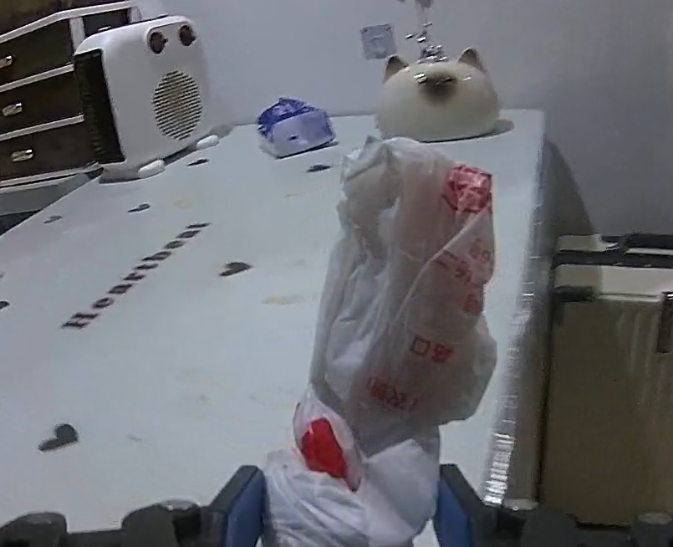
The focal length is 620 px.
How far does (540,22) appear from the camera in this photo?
88.6 centimetres

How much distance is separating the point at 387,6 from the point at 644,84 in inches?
16.96

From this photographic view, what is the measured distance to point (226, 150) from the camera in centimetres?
97.9

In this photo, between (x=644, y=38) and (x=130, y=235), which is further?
(x=644, y=38)

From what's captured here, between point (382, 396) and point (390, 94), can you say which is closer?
point (382, 396)

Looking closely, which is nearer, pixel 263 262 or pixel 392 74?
pixel 263 262

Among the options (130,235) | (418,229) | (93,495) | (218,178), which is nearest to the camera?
(418,229)

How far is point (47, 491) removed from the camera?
0.985 ft

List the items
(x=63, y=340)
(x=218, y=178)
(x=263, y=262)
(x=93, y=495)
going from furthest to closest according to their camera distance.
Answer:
(x=218, y=178)
(x=263, y=262)
(x=63, y=340)
(x=93, y=495)

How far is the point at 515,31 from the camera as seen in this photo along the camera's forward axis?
2.971ft

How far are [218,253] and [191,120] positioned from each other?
0.48 metres

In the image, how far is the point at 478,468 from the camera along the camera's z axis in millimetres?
275

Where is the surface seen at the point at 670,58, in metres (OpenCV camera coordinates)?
(0.514, -0.346, 0.832)

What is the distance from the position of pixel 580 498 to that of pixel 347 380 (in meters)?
1.01

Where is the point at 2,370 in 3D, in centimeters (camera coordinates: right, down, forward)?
(-26.4, 7.1, 43.7)

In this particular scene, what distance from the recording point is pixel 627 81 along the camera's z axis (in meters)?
0.87

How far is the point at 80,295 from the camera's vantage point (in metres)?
0.54

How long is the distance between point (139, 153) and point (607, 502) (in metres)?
0.97

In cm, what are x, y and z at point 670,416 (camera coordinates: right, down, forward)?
(52.0, 21.5, 84.9)

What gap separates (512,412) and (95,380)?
0.902 ft

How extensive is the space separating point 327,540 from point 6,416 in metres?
0.34

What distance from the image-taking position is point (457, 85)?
2.594 feet

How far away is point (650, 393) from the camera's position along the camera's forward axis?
33.24 inches
